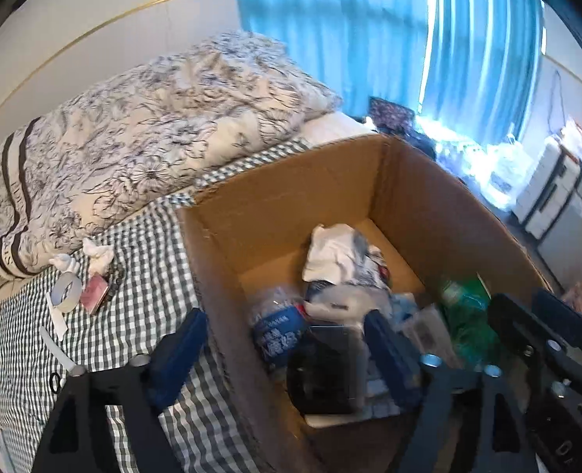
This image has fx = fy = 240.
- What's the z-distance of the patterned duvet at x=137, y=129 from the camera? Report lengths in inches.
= 18.8
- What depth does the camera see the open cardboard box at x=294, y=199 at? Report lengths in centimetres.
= 25.4
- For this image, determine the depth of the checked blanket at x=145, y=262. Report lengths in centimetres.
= 35.2
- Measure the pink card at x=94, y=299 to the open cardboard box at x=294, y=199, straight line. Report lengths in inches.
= 14.4
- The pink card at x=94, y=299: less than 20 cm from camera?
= No.
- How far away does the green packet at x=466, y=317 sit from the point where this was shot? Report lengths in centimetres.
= 13.8
